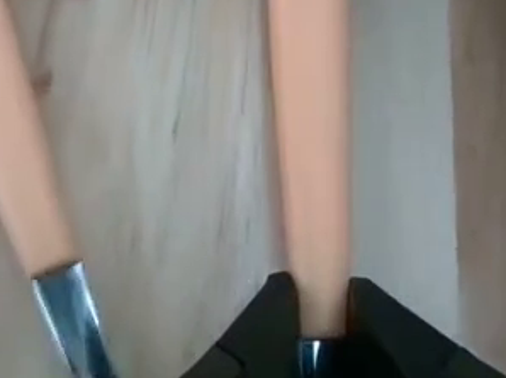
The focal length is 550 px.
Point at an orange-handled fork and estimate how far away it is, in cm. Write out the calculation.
Position in the image: (311, 104)
Edges: (282, 205), (348, 205)
Size in the image = 348 - 282 = 66 px
Physical size ≈ 1.4 cm
Depth = focal length × physical size / size in the image = 550 × 1.4 / 66 = 11.7 cm
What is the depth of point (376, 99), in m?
0.126
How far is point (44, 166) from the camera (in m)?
0.113
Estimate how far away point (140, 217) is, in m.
0.109
